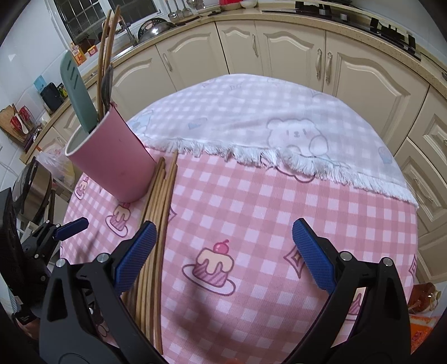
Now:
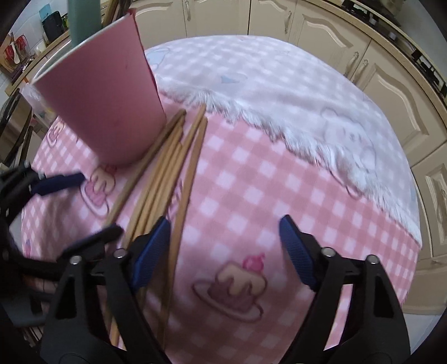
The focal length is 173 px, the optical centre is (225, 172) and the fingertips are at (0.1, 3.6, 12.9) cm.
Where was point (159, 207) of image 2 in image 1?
[156, 221]
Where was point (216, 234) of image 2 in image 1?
[194, 231]
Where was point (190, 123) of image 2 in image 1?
[169, 165]
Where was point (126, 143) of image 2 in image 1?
[132, 185]
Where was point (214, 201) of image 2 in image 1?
[190, 210]
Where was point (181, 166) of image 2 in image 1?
[166, 192]
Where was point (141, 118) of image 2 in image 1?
[137, 167]
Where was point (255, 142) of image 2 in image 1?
[214, 165]
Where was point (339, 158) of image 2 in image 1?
[281, 156]
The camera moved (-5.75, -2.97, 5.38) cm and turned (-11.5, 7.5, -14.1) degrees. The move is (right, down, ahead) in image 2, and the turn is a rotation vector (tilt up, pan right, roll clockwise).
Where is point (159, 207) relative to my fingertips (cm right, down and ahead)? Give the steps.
Same point in image 1: (156, 221)
Lens distortion: small
Corrected for the turn = (156, 221) rotated by (11.5, -7.5, 14.1) degrees = (124, 166)
Shift in y = 166 - 207 = -41 px
Pixels from centre = 166 - 172 = -6 px
Depth = (focal length × move down - pixels from centre × move ahead) / shift = (173 × (-2.97) - (-6) × 5.38) / (-41) = (-513.81 - (-32.28)) / (-41) = -481.53 / (-41) = 11.7 cm
Right of the camera ≈ -4.8 cm
Down from the camera ≈ 2.5 cm
From the fingertips = (right, down, depth) - fingertips = (-4.8, 2.5, 11.7) - (0.1, 3.6, 12.9) = (-4.9, -1.1, -1.2) cm
Between the fingers? maybe
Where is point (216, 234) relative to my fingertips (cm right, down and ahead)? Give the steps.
Same point in image 1: (194, 231)
Lens distortion: small
Corrected for the turn = (194, 231) rotated by (11.5, -7.5, 14.1) degrees = (163, 184)
Shift in x = 163 - 216 = -53 px
Pixels from centre = 163 - 225 = -62 px
Depth = (focal length × move right - pixels from centre × move ahead) / shift = (173 × (-5.75) - (-62) × 5.38) / (-53) = (-994.75 - (-333.56)) / (-53) = -661.19 / (-53) = 12.5 cm
Right of the camera ≈ -0.6 cm
Down from the camera ≈ 4.7 cm
From the fingertips = (right, down, depth) - fingertips = (-0.6, 4.7, 12.5) - (0.1, 3.6, 12.9) = (-0.7, 1.1, -0.4) cm
Between the fingers? yes
